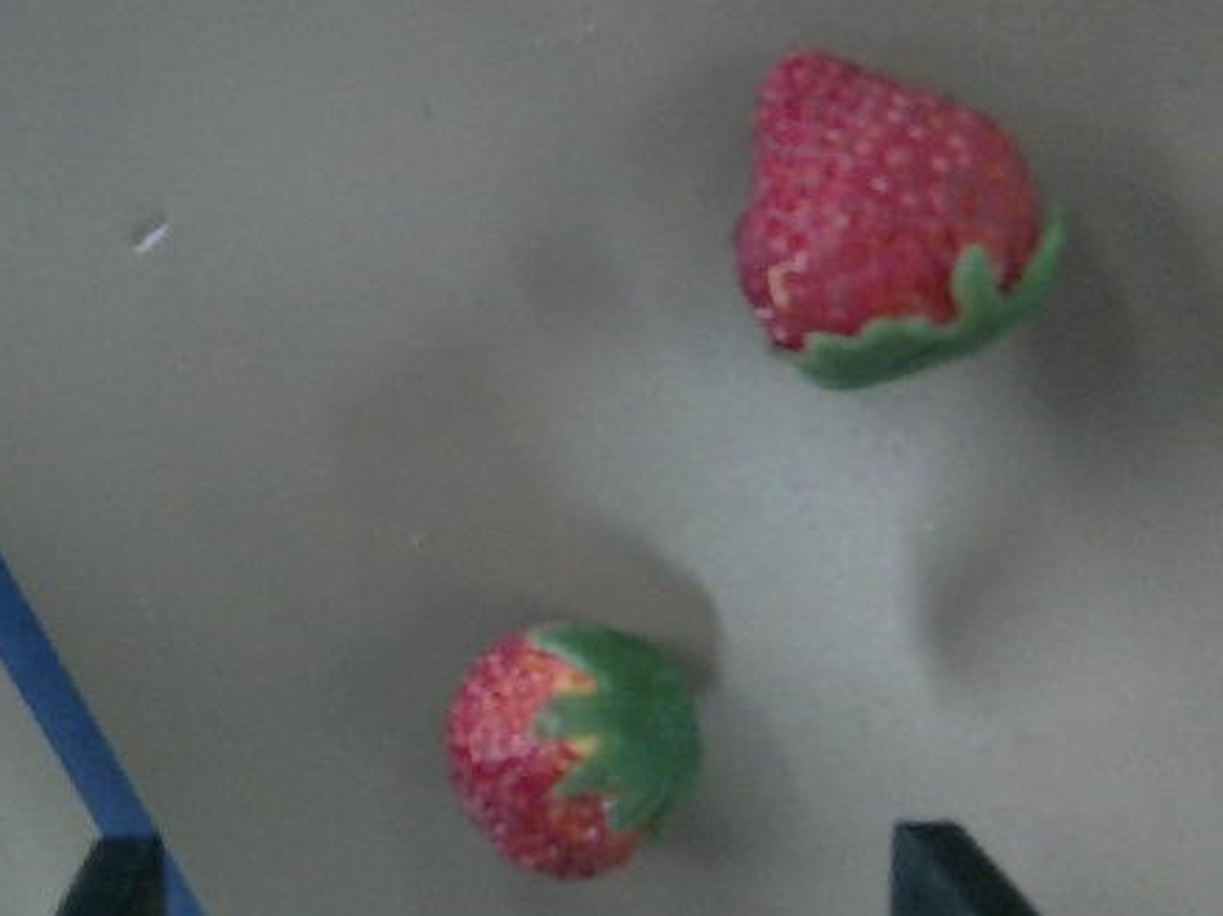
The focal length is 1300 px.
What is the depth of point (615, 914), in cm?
19.3
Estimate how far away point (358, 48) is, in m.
0.156
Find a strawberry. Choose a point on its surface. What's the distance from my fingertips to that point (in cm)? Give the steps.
Where the fingertips would meet: at (521, 867), depth ≈ 16.0 cm
Strawberry: at (894, 235), depth ≈ 12.5 cm
Ahead = object depth − fingertip depth = 12.5 − 16.0 = -3.5 cm
Right of the fingertips ≈ 3.3 cm
Down from the fingertips ≈ -7.4 cm
Straight-line distance = √(ahead² + right² + down²) = √((-3.5)² + 3.3² + (-7.4)²) = 8.8 cm
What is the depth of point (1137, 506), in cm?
15.6
